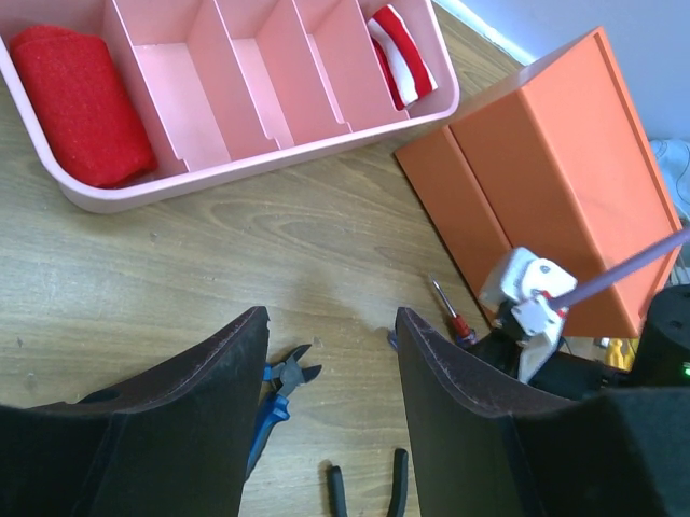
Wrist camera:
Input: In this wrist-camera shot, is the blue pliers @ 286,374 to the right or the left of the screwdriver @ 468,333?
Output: Left
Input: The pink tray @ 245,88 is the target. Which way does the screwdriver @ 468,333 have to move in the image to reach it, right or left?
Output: Left
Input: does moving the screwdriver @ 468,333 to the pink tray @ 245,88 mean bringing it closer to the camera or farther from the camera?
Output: Closer
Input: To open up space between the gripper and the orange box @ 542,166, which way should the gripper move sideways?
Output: Left
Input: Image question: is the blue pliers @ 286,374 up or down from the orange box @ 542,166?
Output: Down
